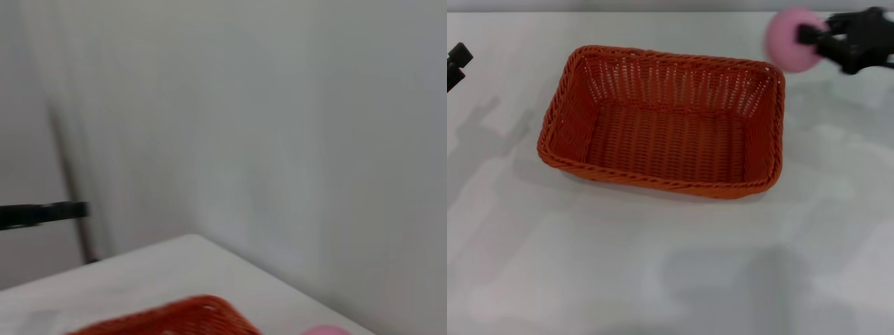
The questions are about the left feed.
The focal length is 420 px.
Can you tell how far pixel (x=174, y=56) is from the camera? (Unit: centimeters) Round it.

73 cm

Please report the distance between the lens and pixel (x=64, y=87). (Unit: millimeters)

1224 mm

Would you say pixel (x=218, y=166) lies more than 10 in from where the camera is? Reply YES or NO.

YES

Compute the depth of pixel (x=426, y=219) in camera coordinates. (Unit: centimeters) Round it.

42 cm

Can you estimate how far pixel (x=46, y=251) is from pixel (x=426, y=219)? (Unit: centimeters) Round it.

124 cm

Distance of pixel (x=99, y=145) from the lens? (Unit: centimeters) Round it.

116 cm

